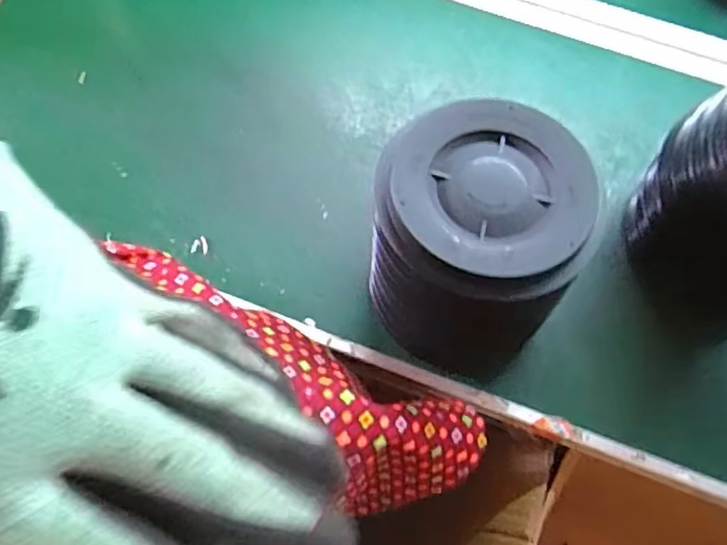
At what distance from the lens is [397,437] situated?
35.2cm

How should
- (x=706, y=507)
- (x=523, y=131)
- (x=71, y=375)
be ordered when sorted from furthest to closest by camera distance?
(x=706, y=507), (x=523, y=131), (x=71, y=375)

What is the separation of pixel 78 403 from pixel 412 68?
47.0cm

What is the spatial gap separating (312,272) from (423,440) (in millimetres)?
167

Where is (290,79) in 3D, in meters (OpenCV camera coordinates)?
(-0.060, -0.159, 0.534)

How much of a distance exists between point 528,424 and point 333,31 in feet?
1.18

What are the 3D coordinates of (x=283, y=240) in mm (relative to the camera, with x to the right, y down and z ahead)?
(-60, -24, 488)

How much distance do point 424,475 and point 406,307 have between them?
0.397 feet

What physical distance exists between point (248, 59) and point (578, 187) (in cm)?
31.2

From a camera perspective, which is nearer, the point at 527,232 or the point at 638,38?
the point at 527,232

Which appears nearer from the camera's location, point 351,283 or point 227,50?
point 351,283

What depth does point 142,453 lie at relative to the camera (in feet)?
0.46

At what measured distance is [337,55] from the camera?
0.55 metres

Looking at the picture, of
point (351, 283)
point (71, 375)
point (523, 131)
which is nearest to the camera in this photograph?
point (71, 375)

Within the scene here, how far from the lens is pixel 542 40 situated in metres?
0.56

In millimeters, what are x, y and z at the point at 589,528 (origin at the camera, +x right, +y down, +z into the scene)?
(282, 320, 815)

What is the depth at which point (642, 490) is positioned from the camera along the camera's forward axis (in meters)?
0.78

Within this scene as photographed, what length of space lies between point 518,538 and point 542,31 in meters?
0.41

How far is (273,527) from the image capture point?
0.16 meters

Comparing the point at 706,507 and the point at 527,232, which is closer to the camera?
the point at 527,232

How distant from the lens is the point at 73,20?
0.55 metres

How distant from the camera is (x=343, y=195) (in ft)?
1.61

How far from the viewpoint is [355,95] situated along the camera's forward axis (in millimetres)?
534
